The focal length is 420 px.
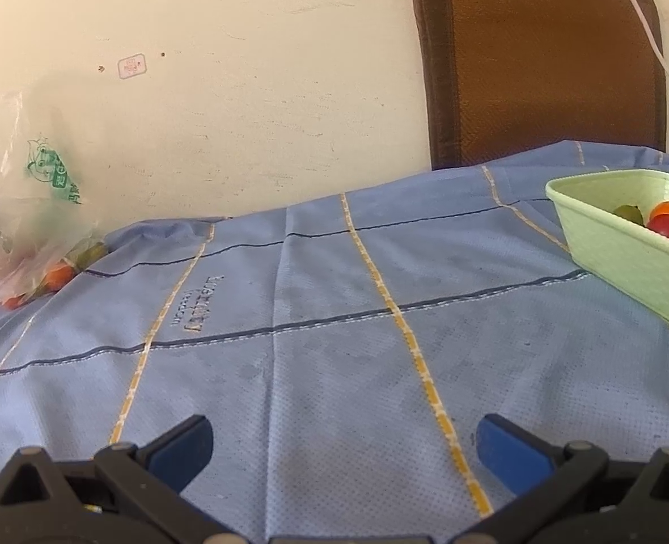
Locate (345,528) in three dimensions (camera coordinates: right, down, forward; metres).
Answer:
(0.003, 0.087, 0.126)

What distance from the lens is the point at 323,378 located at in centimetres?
20.2

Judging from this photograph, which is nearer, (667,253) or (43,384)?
(667,253)

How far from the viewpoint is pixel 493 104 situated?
1.441 feet

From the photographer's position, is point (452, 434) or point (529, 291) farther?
point (529, 291)

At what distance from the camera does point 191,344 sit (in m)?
0.247

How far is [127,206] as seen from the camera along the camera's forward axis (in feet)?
1.552

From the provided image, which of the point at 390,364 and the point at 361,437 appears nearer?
the point at 361,437

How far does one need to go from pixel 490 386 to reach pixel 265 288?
0.178 meters

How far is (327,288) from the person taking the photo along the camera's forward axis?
0.941 ft

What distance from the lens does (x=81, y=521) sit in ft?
0.178

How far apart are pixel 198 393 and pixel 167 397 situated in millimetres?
19

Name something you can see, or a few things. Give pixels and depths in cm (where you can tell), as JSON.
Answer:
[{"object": "pale green basket", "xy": [646, 277], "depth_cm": 19.7}, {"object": "blue tablecloth", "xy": [312, 328], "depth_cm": 24.3}, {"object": "white cable", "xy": [650, 37]}]

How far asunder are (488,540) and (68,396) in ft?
0.811

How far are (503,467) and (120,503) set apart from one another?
0.342ft

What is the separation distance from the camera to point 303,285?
29.8 centimetres

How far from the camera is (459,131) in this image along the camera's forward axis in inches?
17.84

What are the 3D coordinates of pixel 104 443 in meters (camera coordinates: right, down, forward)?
(-0.117, 0.082, 0.176)
